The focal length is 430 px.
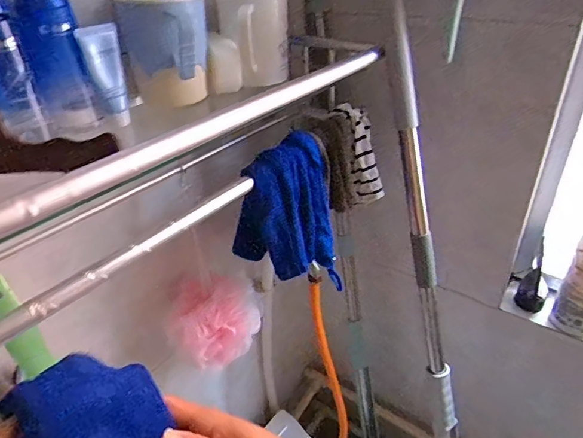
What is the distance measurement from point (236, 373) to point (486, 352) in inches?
18.61

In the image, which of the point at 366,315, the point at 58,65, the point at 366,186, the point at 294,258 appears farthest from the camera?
the point at 366,315

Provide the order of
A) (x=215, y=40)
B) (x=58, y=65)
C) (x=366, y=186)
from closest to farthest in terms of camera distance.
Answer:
(x=58, y=65)
(x=215, y=40)
(x=366, y=186)

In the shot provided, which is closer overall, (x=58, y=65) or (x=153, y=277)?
(x=58, y=65)

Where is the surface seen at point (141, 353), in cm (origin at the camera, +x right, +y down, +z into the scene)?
(-19.9, 17.9, 57.7)

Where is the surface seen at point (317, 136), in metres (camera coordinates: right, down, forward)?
(0.033, -0.107, 0.558)

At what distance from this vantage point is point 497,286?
2.428ft

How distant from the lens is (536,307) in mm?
743

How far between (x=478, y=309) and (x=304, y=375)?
1.734 ft

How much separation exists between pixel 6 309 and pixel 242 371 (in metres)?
0.56

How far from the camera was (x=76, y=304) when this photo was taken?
53.5 cm

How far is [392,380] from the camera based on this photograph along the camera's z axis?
954 millimetres

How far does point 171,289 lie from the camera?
0.59 m

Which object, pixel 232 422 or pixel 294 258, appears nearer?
pixel 232 422

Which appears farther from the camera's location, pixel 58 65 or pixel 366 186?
pixel 366 186

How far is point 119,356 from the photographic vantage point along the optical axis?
56.3 centimetres

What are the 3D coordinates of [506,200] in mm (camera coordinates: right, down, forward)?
(340, -30, 686)

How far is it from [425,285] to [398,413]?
1.696 ft

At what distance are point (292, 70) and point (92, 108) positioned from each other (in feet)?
1.05

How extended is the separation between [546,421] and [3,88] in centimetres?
95.0

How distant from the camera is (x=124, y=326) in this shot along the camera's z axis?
1.860 ft

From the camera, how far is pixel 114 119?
0.42 metres

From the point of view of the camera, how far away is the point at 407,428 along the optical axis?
101.0 centimetres
